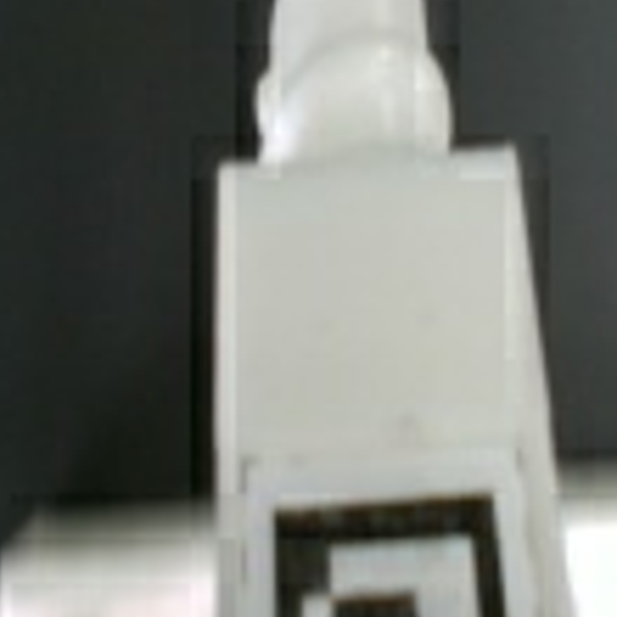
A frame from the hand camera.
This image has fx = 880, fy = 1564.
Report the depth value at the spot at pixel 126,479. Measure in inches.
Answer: 7.7 in
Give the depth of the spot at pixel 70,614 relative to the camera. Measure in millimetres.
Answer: 190 mm
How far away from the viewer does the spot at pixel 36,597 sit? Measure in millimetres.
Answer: 190 mm
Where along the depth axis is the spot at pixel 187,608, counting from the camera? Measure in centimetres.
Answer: 19.2 cm
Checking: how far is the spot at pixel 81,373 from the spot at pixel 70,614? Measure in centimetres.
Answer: 2.9 cm
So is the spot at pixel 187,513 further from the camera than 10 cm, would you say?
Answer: yes
